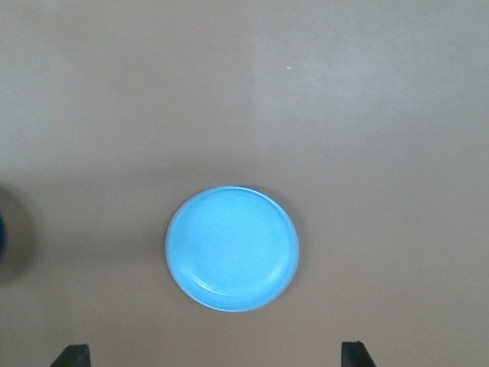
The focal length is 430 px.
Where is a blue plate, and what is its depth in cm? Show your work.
Position in the image: (233, 253)
Endpoints: (166, 249), (298, 249)
Apparent span = 298 − 166 = 132 px
True span ≈ 20.1 cm
Depth = focal length × true span ÷ apparent span = 430 × 20.1 ÷ 132 = 65.5 cm
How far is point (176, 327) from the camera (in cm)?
70.0
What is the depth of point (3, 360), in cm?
72.6
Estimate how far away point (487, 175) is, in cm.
63.5
